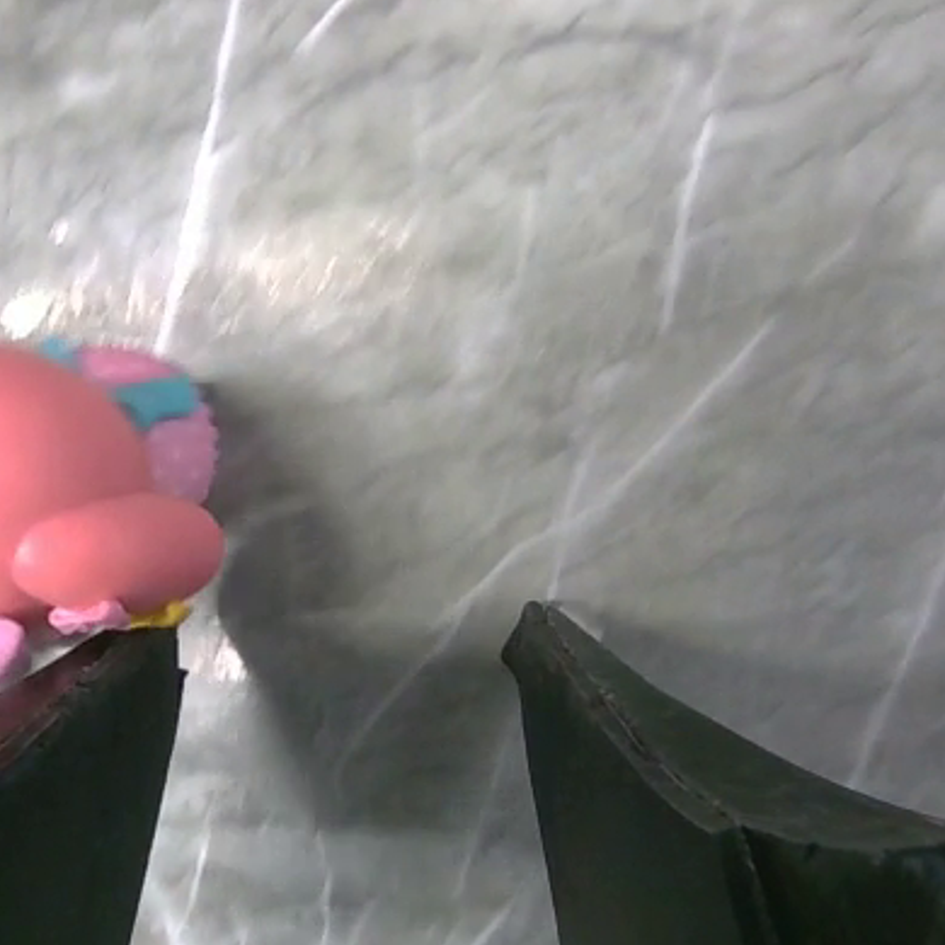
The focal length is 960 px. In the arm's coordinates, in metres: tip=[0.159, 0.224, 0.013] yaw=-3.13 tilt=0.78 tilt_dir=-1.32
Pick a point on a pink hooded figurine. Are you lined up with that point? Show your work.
Pink hooded figurine: pixel (6, 495)
Spot straight below the gripper: (362, 618)
Error right in the image ≈ -0.028 m
Error up in the image ≈ 0.025 m
Image right, in the arm's axes = (cos(yaw), sin(yaw)) = (cos(-3.13), sin(-3.13)) = (-1.000, -0.012)
Image up, in the arm's axes = (-sin(yaw), cos(yaw)) = (0.012, -1.000)
Move = error right * image right + error up * image up = -0.028 * (-1.000, -0.012) + 0.025 * (0.012, -1.000) = (0.028, -0.025) m
Goal = tip + move = (0.159, 0.224) + (0.028, -0.025) = (0.187, 0.199) m
Distance to move = sqrt(0.028^2 + (-0.025)^2) = 0.038 m
Lined up (within 0.02 m)? 0.038 >= 0.02, so no
